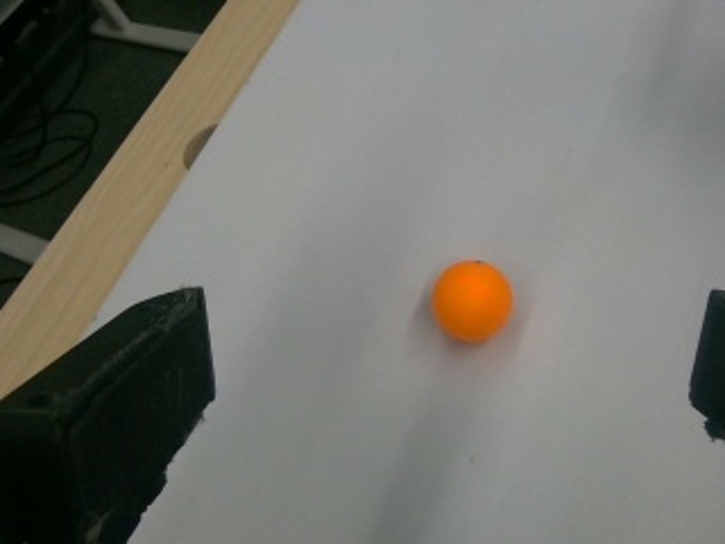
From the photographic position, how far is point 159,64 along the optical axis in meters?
1.56

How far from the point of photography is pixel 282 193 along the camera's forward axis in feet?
1.11

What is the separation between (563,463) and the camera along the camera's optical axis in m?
0.23

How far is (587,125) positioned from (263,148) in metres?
0.22

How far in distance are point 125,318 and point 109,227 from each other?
347 millimetres

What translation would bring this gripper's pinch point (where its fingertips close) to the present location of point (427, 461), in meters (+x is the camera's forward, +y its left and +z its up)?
(0.130, -0.012, -0.087)

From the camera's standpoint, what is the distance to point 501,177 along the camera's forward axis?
0.30 metres

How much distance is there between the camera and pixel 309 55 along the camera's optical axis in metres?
0.39

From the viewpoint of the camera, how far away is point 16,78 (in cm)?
171.4

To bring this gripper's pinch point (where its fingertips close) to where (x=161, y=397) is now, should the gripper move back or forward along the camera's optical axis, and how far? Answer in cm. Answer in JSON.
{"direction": "back", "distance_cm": 3.6}

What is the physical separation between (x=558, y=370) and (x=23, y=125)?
1.83 meters

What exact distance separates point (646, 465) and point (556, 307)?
87 mm

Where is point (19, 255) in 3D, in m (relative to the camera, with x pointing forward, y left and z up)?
(1.309, 0.854, 0.042)

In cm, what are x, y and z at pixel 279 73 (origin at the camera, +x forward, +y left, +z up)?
(39.2, 6.4, 15.5)

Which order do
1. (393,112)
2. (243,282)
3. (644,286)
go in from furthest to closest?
1. (393,112)
2. (243,282)
3. (644,286)

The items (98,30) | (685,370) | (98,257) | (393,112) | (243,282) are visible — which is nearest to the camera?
(685,370)

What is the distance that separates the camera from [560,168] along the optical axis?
0.959 ft

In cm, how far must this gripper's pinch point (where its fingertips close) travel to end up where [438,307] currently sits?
13.0

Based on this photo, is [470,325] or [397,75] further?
[397,75]

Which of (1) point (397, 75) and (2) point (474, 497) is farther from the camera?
(1) point (397, 75)

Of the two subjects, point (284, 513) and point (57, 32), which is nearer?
point (284, 513)

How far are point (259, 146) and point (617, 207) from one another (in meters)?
0.25

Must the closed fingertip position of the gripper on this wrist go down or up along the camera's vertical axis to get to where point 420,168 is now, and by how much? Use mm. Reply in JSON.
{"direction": "up", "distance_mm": 75}

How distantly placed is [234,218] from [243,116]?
3.59 inches

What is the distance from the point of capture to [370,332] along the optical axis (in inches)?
11.00

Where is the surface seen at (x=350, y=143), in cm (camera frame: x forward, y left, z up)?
(34.3, 0.8, 8.9)

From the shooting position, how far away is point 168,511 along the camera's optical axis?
0.27 m
